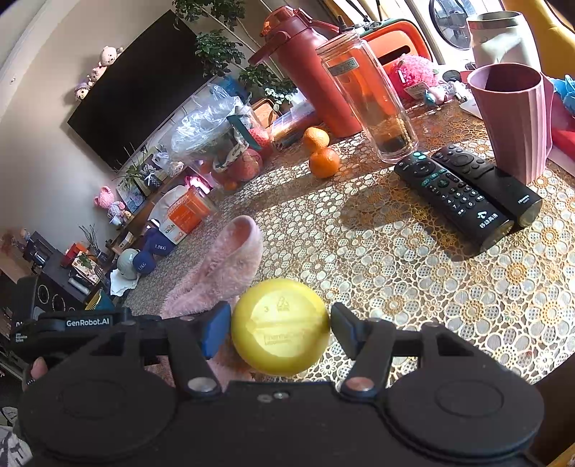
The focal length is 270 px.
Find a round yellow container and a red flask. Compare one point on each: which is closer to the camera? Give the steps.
Round yellow container: pixel (280, 327), depth ≈ 11.7 cm
Red flask: pixel (309, 72), depth ≈ 37.7 cm
Comparison: 11.7 < 37.7
Closer: round yellow container
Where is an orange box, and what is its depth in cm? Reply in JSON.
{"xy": [392, 40], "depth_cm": 37.1}
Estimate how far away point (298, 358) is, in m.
0.113
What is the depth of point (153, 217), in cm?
63.8
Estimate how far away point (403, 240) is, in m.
0.241
